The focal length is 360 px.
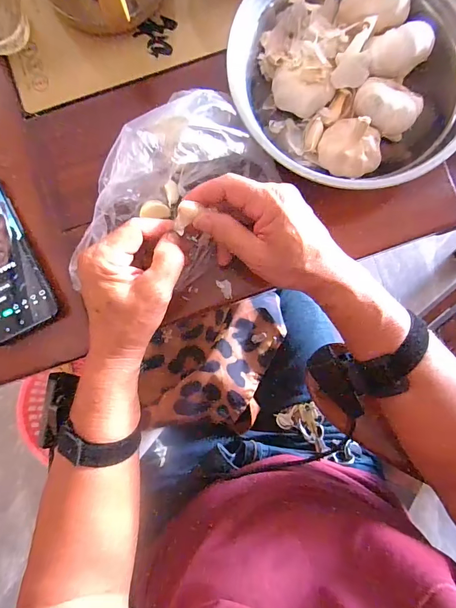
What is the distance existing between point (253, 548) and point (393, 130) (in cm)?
41.8

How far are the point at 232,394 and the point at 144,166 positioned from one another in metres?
0.329

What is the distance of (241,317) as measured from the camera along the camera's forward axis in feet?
1.670

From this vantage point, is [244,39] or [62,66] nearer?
[244,39]

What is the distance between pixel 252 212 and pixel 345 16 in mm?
227

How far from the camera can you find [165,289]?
296 mm

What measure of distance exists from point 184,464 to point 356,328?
1.108ft

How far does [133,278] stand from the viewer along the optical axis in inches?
11.70

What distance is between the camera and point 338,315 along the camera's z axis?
0.323 meters

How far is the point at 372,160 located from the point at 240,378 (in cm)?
31.9

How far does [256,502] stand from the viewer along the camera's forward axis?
0.388 m

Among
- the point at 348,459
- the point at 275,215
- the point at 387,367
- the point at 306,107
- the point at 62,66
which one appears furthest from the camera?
the point at 348,459

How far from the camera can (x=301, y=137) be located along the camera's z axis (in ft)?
1.240

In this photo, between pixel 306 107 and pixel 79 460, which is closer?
pixel 79 460

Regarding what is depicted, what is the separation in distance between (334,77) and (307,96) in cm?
3.0

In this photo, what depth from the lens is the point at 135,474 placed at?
13.58 inches

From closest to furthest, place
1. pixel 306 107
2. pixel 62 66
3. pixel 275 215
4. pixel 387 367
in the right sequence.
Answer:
1. pixel 275 215
2. pixel 387 367
3. pixel 306 107
4. pixel 62 66

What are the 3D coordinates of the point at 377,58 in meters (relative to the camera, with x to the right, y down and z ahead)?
(0.141, -0.231, 0.340)

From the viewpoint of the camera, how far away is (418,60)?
33.8cm

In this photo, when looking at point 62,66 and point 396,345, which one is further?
point 62,66

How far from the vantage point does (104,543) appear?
1.038ft

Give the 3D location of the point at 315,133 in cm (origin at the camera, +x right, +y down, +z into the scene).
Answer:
(8.7, -16.9, 36.0)

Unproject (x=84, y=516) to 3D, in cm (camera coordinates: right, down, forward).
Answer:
(-12.4, 18.3, 31.1)
